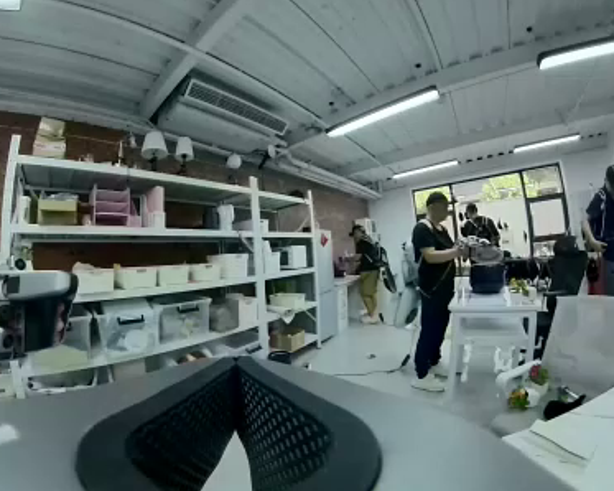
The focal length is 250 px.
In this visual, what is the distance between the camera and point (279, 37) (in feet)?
5.431

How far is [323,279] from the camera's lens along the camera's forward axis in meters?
3.423

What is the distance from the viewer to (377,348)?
308.8 cm

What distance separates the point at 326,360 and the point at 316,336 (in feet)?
1.474

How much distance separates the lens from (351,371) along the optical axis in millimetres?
2470

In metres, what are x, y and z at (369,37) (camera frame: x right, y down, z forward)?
(0.633, -1.730, 1.784)

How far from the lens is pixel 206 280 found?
192.1cm

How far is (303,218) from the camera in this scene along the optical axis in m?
4.127

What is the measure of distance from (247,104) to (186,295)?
191.2 centimetres

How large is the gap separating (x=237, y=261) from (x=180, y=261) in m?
0.695

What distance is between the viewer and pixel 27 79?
1.037 m

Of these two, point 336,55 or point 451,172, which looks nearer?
point 336,55

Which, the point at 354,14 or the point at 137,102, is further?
the point at 137,102

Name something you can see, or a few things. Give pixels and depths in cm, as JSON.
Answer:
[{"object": "shelves", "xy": [157, 292], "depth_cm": 151.1}]

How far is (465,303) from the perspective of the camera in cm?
170.4

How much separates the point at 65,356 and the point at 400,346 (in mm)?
3392

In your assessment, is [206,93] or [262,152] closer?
[206,93]

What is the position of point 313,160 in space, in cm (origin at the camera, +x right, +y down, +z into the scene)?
(16.1, -158.1, 460.2)
